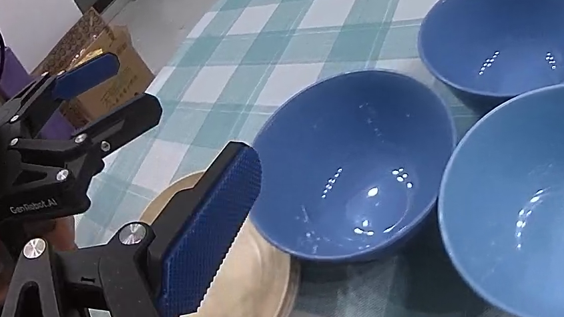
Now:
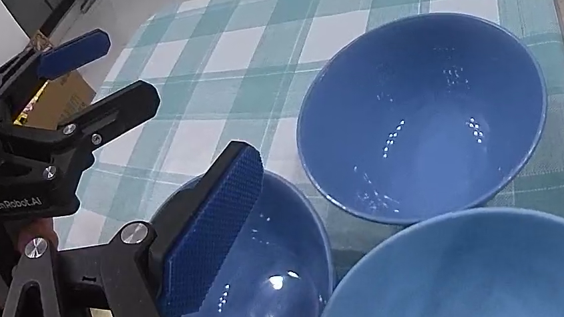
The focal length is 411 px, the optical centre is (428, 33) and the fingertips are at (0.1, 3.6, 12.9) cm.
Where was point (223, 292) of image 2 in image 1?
[324, 190]
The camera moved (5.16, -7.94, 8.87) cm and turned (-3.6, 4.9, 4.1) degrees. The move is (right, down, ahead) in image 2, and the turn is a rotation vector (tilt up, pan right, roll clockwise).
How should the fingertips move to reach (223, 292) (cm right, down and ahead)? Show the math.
In image 1: (324, 190)
Lens distortion: too large to triangulate
Estimated depth ~ 24.0 cm
Right of the camera ~ -15.8 cm
Down from the camera ~ 20.0 cm
Offset = (right, down, depth) - fingertips = (-15.8, 20.0, 24.0) - (0.1, 3.6, 12.9) = (-15.9, 16.4, 11.1) cm
Between the fingers? no
